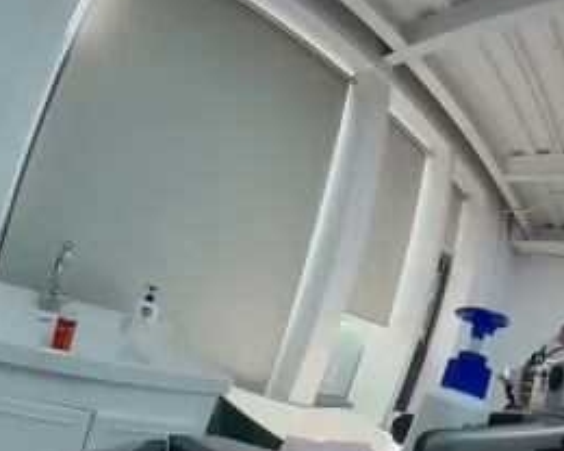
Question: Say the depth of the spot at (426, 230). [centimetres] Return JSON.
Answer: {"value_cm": 266.2}

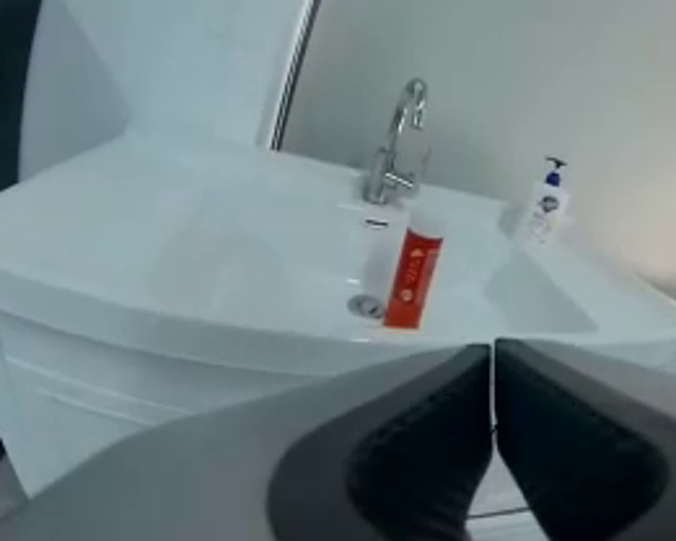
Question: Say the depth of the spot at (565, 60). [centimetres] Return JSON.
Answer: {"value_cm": 79.1}

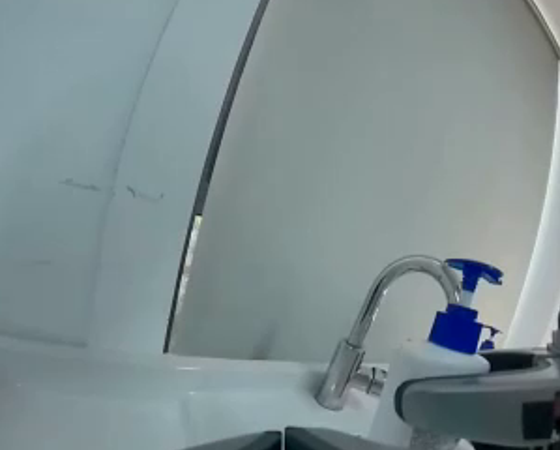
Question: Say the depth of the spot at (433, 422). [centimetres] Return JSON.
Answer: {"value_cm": 10.6}

